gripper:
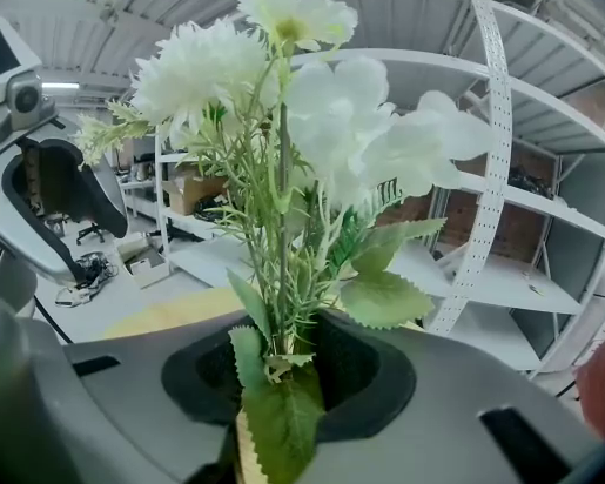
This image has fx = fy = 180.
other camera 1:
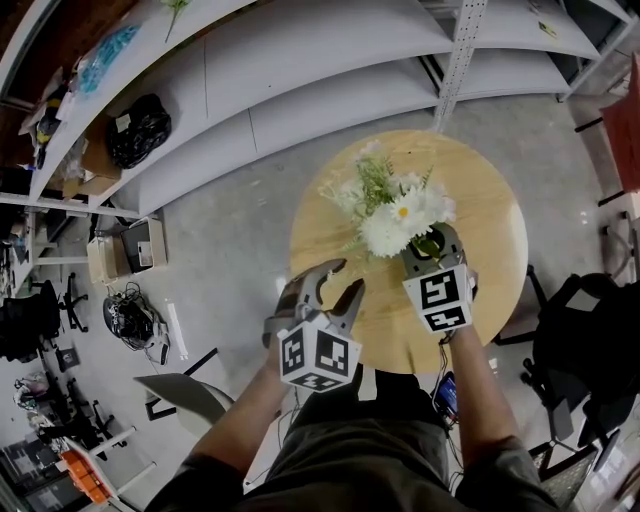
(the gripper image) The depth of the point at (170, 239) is 192 cm.
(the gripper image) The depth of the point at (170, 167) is 174 cm.
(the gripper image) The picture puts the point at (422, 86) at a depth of 55 cm.
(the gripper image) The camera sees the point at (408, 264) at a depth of 82 cm.
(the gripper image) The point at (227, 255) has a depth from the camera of 150 cm.
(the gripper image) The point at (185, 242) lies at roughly 196 cm from the camera.
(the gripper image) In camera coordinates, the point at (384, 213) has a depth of 124 cm.
